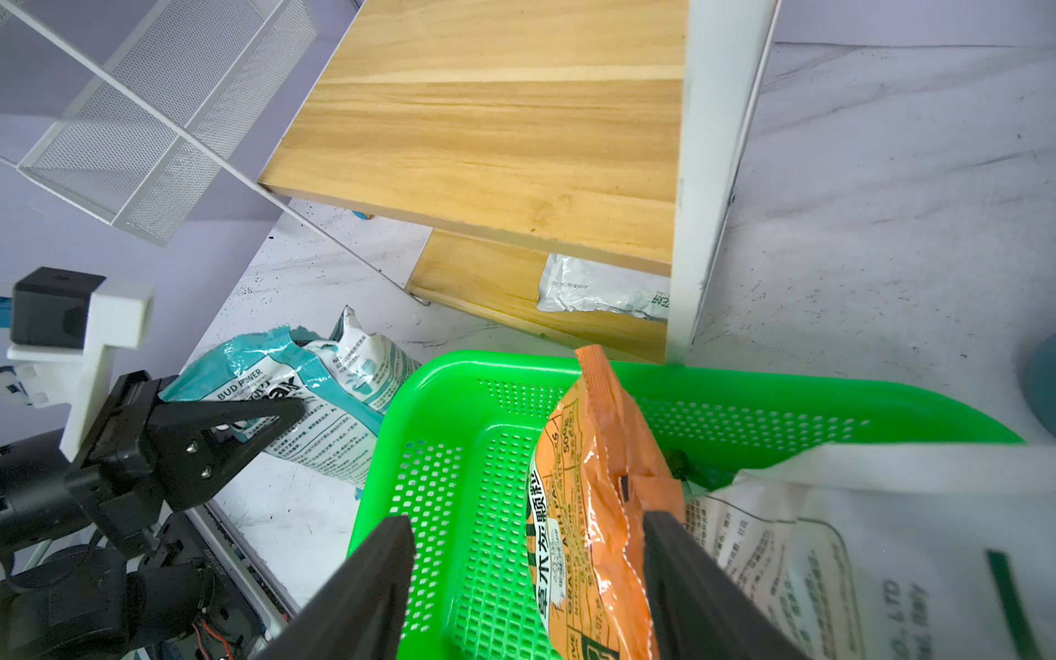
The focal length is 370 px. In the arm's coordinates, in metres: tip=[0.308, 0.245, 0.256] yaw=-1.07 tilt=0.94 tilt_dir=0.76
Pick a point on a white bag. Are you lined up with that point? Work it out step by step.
White bag: pixel (889, 548)
Where the gripper would land if it went straight down: (582, 524)
Offset right in the picture: about 0.081 m
Offset up in the picture: about -0.001 m
Picture right, in the arm's axes = (cos(yaw), sin(yaw)) = (cos(-1.07), sin(-1.07)) = (0.480, -0.877)
Picture up, in the arm's axes = (-sin(yaw), cos(yaw)) = (0.877, 0.480)
Move = offset right * picture right + offset up * picture up = 0.081 * (0.480, -0.877) + (-0.001) * (0.877, 0.480) = (0.038, -0.072) m
New position = tip + move = (0.308, 0.245) + (0.038, -0.072) = (0.346, 0.173) m
Distance to move = sqrt(0.038^2 + (-0.072)^2) = 0.081 m
Lined up (within 0.02 m)? 0.081 >= 0.02, so no
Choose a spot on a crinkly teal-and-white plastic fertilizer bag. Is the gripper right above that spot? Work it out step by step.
Crinkly teal-and-white plastic fertilizer bag: pixel (346, 372)
Where the gripper would land if it went straight down: (582, 524)
Offset right in the picture: about -0.170 m
Offset up in the picture: about 0.086 m
Picture right, in the arm's axes = (cos(yaw), sin(yaw)) = (cos(-1.07), sin(-1.07)) = (0.480, -0.877)
Picture up, in the arm's axes = (-sin(yaw), cos(yaw)) = (0.877, 0.480)
Move = offset right * picture right + offset up * picture up = -0.170 * (0.480, -0.877) + 0.086 * (0.877, 0.480) = (-0.006, 0.190) m
New position = tip + move = (0.308, 0.245) + (-0.006, 0.190) = (0.302, 0.435) m
Distance to move = sqrt((-0.006)^2 + 0.190^2) = 0.190 m
Lined up (within 0.02 m)? 0.190 >= 0.02, so no
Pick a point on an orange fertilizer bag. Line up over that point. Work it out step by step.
Orange fertilizer bag: pixel (599, 475)
Where the gripper would land if it went straight down: (582, 524)
Offset right in the picture: about 0.010 m
Offset up in the picture: about 0.018 m
Picture right, in the arm's axes = (cos(yaw), sin(yaw)) = (cos(-1.07), sin(-1.07)) = (0.480, -0.877)
Picture up, in the arm's axes = (-sin(yaw), cos(yaw)) = (0.877, 0.480)
Move = offset right * picture right + offset up * picture up = 0.010 * (0.480, -0.877) + 0.018 * (0.877, 0.480) = (0.021, 0.000) m
New position = tip + move = (0.308, 0.245) + (0.021, 0.000) = (0.329, 0.245) m
Distance to move = sqrt(0.021^2 + 0.000^2) = 0.021 m
Already lined up (within 0.02 m)? 0.021 >= 0.02, so no
